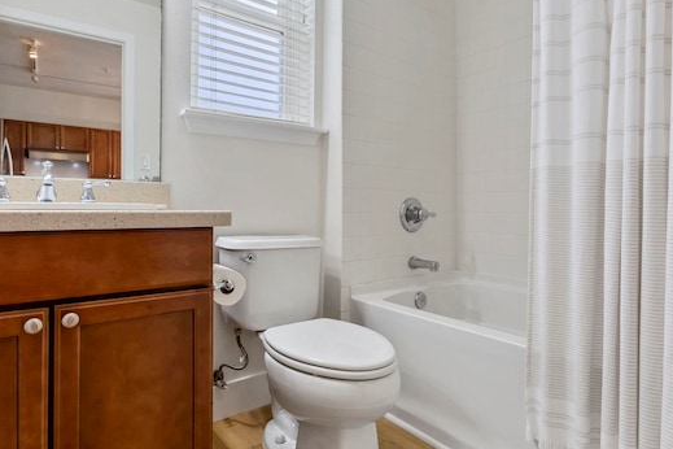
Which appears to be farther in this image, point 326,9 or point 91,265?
point 326,9

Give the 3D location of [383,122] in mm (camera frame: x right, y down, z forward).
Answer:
(231, -507, 2058)

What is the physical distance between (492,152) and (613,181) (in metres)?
1.25

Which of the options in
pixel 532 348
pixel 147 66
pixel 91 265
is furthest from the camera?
pixel 147 66

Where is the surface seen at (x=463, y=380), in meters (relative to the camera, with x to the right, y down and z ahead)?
(0.44, 0.55, 1.50)

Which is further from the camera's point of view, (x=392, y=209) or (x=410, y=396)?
(x=392, y=209)

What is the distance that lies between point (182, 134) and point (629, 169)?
4.86 ft

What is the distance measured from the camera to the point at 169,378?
1036 mm

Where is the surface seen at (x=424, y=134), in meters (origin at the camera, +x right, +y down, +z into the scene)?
(0.48, -0.49, 2.25)

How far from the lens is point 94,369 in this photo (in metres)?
0.94

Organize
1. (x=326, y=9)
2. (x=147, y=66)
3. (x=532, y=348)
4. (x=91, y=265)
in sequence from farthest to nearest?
(x=326, y=9), (x=147, y=66), (x=532, y=348), (x=91, y=265)

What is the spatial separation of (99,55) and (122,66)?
0.27 ft

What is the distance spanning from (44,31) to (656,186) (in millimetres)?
1865

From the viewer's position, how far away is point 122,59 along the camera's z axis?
1519 mm

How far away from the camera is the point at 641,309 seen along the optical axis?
1013mm

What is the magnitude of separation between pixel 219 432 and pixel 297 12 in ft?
6.24

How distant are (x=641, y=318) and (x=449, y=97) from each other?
5.48 feet

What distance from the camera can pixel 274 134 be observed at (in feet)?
6.10

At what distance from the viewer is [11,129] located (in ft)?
4.41

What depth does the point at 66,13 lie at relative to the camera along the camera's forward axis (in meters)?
1.40

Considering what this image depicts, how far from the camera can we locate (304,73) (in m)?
2.02

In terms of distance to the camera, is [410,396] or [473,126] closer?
[410,396]

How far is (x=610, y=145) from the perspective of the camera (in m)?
1.06
